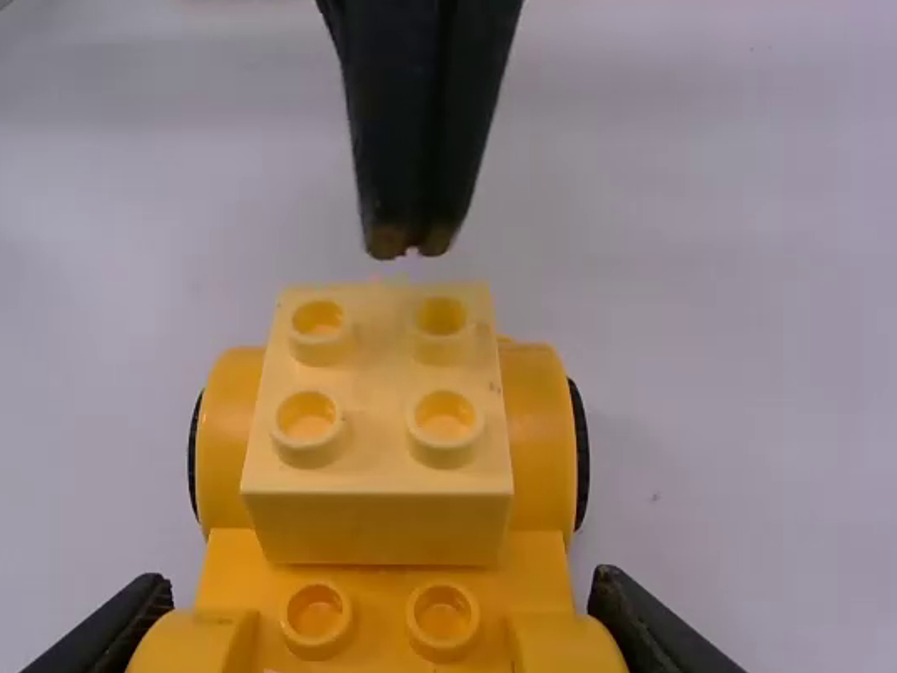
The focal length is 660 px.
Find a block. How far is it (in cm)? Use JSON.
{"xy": [378, 461], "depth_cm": 7.6}
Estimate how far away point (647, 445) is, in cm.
12.7
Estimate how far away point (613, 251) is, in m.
0.17
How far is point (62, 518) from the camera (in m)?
0.13
